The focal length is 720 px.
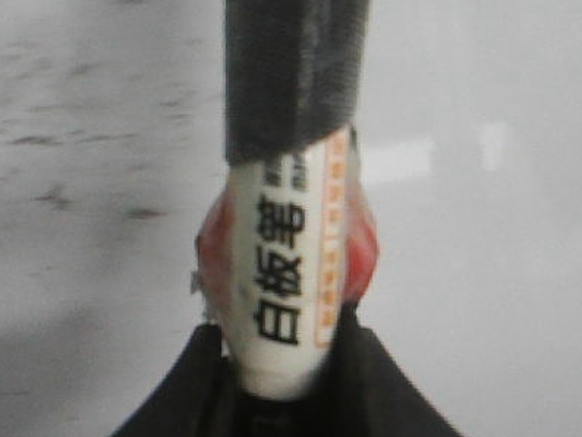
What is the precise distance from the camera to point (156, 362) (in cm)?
21.3

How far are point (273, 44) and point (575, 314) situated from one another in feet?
0.642

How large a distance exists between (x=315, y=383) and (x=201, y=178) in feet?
0.269

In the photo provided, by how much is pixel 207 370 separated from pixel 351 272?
1.05 inches

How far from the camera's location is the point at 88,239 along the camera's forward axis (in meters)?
0.180

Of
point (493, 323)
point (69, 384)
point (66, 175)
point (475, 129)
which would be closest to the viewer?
point (66, 175)

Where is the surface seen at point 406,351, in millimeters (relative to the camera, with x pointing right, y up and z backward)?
(38, -44, -238)

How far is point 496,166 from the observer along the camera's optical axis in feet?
0.645

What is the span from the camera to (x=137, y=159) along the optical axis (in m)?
0.169

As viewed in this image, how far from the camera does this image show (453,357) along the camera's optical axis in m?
0.246

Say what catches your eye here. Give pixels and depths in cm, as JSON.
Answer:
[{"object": "white marker", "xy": [291, 263], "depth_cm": 9.7}]

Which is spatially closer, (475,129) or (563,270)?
(475,129)

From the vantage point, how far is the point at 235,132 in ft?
0.309

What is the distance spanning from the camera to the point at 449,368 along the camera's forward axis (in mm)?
250

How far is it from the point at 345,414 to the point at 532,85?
0.116 m

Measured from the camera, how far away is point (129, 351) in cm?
20.8

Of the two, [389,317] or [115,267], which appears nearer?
[115,267]

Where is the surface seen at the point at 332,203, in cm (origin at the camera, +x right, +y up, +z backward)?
(0.5, 0.2, -9.5)
